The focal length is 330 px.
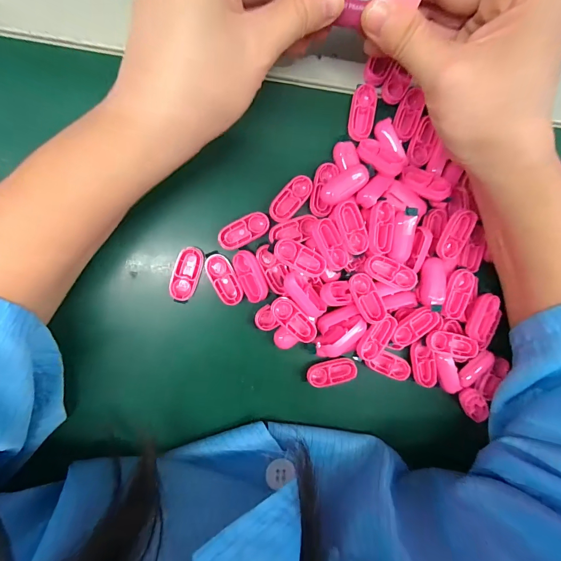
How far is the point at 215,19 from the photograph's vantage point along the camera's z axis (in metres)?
0.13

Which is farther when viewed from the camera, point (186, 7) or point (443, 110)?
point (443, 110)

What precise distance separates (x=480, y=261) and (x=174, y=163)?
0.693ft

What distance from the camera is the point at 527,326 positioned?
0.701ft

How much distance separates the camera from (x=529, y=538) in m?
0.16

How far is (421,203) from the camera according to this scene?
0.730 ft

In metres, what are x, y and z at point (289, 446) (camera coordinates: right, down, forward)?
(0.006, 0.111, 0.223)

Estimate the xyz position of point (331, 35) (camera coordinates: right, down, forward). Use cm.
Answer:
(3.2, -15.5, 21.1)

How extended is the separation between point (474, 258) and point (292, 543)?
0.21 meters

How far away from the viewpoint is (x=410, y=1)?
0.511 ft

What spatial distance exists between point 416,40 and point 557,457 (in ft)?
0.79

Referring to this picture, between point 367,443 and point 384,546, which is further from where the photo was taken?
point 367,443

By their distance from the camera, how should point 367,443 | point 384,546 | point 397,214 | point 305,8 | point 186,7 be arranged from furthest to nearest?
point 367,443 > point 397,214 > point 384,546 > point 305,8 > point 186,7

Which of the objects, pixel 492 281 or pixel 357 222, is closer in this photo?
pixel 357 222

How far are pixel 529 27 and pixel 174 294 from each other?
0.713ft

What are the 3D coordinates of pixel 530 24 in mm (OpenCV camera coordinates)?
(105, -107, 139)

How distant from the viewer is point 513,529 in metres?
0.17

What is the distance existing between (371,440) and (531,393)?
108 mm

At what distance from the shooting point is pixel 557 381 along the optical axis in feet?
0.66

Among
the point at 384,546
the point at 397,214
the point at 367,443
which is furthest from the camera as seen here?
the point at 367,443

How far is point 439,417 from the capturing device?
0.854 ft

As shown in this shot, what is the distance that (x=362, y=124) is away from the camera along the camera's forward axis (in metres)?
0.22

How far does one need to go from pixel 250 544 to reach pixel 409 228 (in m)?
0.20
